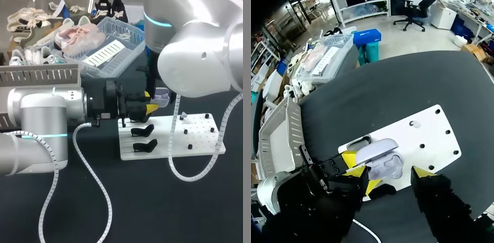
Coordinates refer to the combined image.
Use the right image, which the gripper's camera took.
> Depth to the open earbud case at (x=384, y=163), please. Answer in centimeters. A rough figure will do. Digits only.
11
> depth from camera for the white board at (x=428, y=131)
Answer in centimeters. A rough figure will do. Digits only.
24
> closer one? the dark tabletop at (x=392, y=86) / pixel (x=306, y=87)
dark tabletop at (x=392, y=86)
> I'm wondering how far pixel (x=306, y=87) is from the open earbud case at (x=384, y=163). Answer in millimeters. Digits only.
756
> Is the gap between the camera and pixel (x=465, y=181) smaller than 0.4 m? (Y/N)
Y.
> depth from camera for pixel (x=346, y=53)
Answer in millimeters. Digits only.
545
